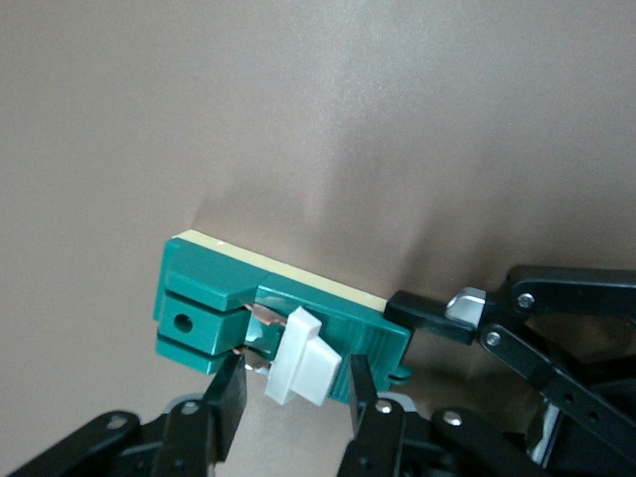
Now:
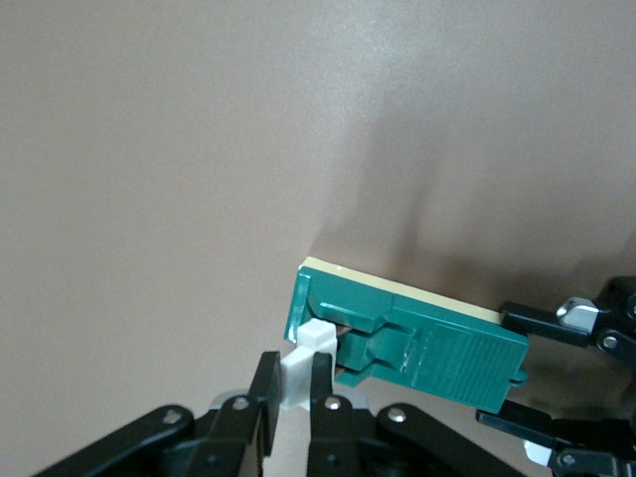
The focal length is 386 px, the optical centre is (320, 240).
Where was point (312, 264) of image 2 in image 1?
[188, 237]
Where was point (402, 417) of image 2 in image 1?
on the gripper
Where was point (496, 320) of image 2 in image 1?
[382, 310]
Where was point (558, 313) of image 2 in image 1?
[449, 305]
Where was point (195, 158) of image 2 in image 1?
[79, 116]
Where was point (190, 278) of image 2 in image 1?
[74, 249]
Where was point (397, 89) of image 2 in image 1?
[285, 46]
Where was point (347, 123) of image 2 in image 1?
[232, 82]
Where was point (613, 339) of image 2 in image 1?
[496, 335]
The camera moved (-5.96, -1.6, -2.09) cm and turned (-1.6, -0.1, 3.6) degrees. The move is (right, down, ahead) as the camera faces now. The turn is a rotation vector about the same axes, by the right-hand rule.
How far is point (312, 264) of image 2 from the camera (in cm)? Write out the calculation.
Same point in image 1: (188, 237)
Lens distortion: small
Corrected for the turn = (188, 237) rotated by (1.6, 0.1, -3.6) degrees = (188, 235)
Shift in x = 188 - 312 = -124 px
Pixels from centre = 188 - 320 = -132 px
Depth = (focal length × move right - pixels from centre × move ahead) / shift = (386 × (-5.96) - (-132) × (-2.09)) / (-124) = (-2300.56 - 275.88) / (-124) = -2576.44 / (-124) = 20.8 cm
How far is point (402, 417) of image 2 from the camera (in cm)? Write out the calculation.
Same point in image 1: it moves with the camera, so can't triangulate
Depth ≈ 10.8 cm
